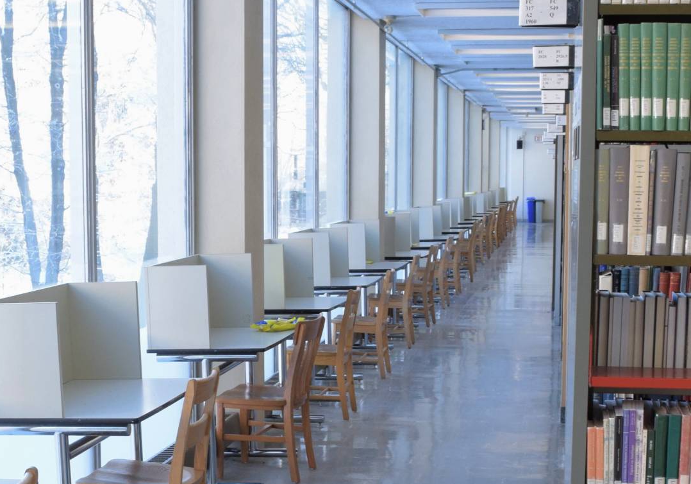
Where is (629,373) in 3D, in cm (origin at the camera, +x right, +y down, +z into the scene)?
(71, 33, 286)

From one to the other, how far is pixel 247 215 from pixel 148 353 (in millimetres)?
1574

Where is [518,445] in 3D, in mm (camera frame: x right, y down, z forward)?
(995, 1169, 6542)

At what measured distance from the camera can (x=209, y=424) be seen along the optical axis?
4415 mm

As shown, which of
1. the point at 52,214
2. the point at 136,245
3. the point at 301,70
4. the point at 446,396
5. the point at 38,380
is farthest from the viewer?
the point at 301,70

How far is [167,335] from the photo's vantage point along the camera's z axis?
589 cm

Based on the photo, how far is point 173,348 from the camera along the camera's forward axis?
5658 millimetres

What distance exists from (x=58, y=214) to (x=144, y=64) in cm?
141

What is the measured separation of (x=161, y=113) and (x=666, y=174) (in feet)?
14.4

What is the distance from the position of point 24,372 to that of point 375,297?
4791 millimetres

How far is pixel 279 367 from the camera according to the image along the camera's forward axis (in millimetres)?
8531

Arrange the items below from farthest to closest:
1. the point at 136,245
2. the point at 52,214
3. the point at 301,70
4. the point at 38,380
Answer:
the point at 301,70 → the point at 136,245 → the point at 52,214 → the point at 38,380

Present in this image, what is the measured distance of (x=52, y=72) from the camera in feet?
16.7

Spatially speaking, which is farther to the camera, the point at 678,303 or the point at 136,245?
the point at 136,245

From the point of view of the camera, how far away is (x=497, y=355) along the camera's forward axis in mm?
9637

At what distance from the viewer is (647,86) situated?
9.19ft

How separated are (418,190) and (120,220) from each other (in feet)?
36.7

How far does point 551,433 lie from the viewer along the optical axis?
683cm

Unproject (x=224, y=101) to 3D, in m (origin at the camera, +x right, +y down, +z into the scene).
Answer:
(-0.73, -0.85, 7.04)

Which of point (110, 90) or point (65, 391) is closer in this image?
point (65, 391)

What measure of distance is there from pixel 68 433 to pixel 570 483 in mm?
1976

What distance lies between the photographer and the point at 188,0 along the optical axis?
22.8ft
